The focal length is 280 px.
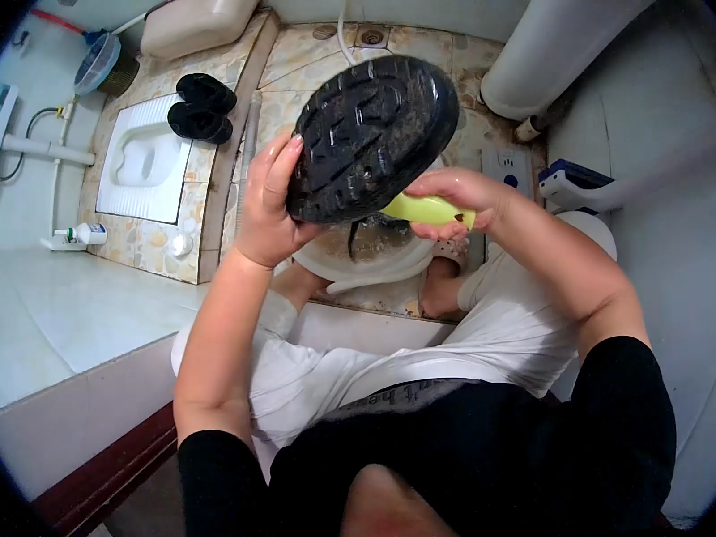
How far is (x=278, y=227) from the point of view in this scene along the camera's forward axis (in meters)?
0.228

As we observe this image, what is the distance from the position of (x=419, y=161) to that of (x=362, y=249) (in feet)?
1.528

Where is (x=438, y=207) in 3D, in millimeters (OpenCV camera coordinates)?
(81, -61, 266)

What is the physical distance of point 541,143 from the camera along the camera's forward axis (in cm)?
55.9

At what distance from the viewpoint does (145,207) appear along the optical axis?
631mm

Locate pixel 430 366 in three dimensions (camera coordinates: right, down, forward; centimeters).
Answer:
(9.1, 12.5, 32.4)

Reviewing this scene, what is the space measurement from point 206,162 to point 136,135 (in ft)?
2.152

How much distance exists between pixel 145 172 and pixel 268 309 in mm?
898

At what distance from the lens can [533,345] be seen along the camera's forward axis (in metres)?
0.298

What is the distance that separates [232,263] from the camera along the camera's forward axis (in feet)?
0.845

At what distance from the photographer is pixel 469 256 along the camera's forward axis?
2.005ft

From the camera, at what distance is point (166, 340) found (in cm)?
30.3

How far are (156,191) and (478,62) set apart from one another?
40.10 inches

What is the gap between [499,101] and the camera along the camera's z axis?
520 mm

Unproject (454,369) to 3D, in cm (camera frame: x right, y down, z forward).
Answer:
(12.1, 12.9, 31.6)

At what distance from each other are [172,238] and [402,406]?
2.315ft

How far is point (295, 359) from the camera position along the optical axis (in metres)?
0.372
